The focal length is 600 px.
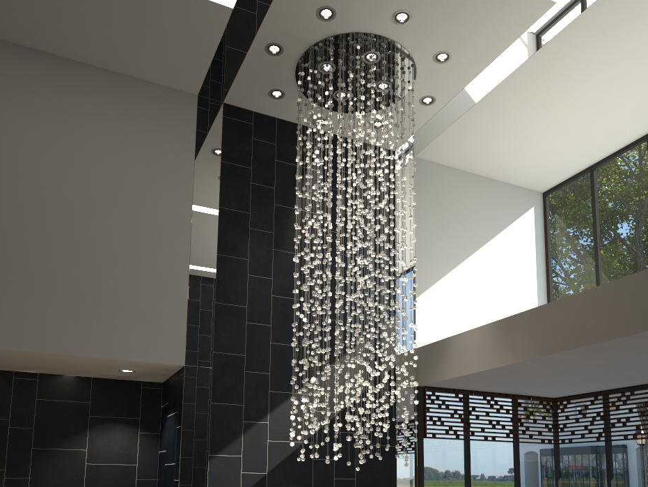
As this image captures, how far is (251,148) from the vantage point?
755 centimetres

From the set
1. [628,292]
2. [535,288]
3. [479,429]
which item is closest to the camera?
[628,292]

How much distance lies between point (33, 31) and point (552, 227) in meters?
6.97

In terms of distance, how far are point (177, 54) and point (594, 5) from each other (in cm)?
405

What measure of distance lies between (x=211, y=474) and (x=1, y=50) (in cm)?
476

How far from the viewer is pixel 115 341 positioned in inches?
239

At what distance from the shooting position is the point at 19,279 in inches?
233

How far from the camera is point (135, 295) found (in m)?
6.34

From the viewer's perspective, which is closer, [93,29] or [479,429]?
[93,29]

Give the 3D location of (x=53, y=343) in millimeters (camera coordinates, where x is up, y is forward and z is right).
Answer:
(-964, 5828, -2646)

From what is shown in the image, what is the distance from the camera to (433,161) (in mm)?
8705

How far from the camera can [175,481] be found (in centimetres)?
599

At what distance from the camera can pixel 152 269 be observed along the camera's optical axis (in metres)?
6.51

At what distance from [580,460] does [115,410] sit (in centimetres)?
607

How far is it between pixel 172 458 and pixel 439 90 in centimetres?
506

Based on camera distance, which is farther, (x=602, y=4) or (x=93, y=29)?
(x=93, y=29)

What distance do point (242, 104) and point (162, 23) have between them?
1.39 m

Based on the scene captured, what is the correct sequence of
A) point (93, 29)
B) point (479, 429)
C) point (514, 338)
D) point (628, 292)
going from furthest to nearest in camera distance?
point (479, 429), point (93, 29), point (514, 338), point (628, 292)

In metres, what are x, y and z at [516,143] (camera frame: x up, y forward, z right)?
(1.24, 8.26, 2.49)

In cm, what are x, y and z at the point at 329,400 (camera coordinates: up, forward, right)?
(-181, 684, 6)

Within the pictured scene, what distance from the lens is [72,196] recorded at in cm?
644

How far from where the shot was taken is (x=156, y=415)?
7190 mm
